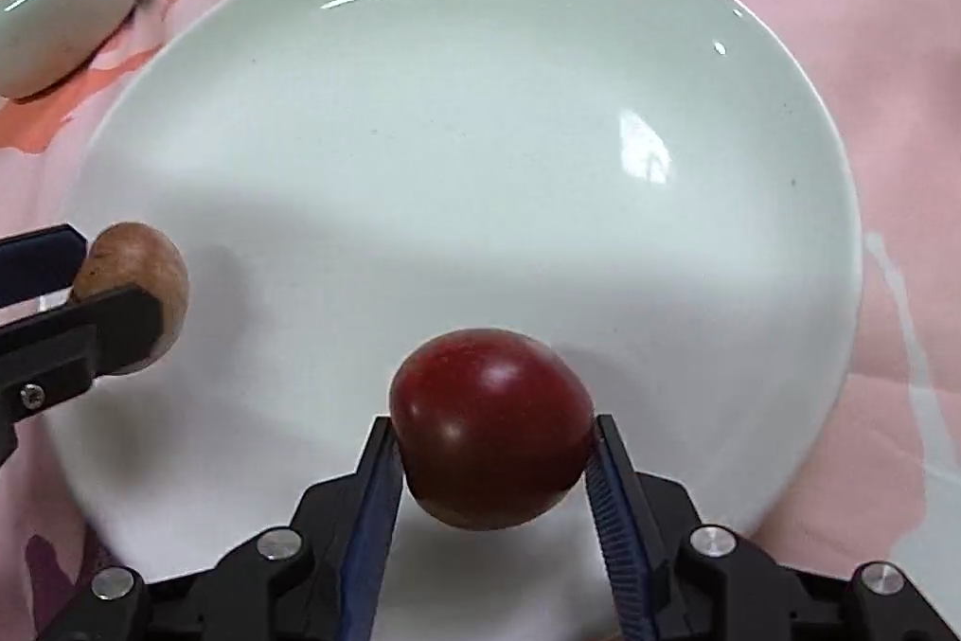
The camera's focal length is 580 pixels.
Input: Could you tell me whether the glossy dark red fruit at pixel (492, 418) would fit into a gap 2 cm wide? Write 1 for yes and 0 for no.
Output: 0
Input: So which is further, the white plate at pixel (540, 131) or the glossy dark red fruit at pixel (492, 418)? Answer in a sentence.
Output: Of the white plate at pixel (540, 131) and the glossy dark red fruit at pixel (492, 418), the one farther from the camera is the white plate.
